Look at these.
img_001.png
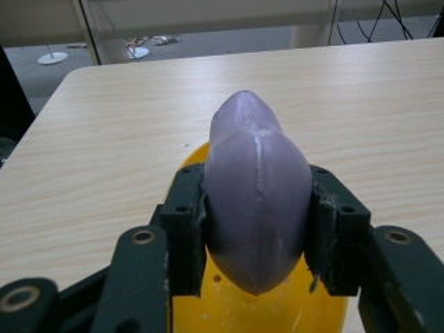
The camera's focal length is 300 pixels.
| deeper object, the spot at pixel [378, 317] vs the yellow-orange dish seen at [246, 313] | yellow-orange dish seen at [246, 313] |
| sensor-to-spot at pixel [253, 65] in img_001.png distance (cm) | 38 |
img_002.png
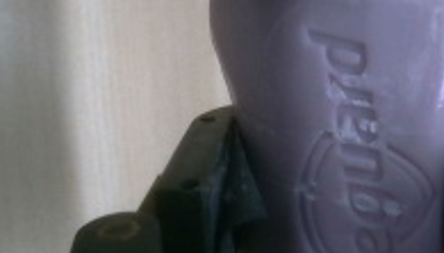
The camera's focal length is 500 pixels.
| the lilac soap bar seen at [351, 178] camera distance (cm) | 7 |
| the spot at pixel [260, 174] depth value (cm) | 8 |
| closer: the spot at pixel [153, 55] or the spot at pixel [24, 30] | spot at pixel [24, 30] |
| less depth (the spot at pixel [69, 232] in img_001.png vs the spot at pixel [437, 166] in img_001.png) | spot at pixel [69, 232] in img_001.png |
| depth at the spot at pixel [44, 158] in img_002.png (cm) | 15 |
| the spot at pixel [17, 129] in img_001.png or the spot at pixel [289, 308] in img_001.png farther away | spot at pixel [17, 129] in img_001.png |
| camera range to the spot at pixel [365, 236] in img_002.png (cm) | 7 |
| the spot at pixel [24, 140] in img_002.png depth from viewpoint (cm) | 15 |
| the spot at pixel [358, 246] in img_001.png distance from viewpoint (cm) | 7 |
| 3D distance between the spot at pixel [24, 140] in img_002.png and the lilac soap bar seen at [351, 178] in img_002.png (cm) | 11 |
